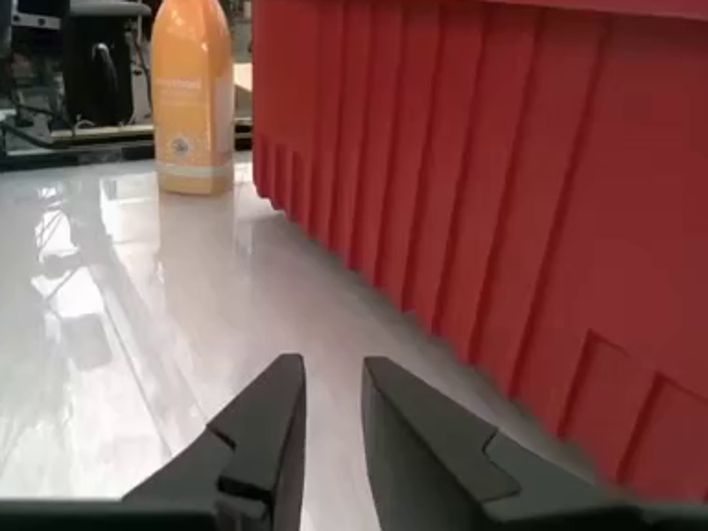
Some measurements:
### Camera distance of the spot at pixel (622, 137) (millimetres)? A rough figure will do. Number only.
219

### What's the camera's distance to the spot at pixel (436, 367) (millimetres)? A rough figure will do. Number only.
337

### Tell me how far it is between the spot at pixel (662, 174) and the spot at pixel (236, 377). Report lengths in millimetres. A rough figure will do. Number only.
210

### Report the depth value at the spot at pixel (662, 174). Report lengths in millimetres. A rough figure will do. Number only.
209

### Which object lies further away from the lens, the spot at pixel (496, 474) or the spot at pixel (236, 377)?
spot at pixel (236, 377)

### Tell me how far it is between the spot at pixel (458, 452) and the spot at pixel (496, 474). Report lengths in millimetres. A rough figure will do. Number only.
6

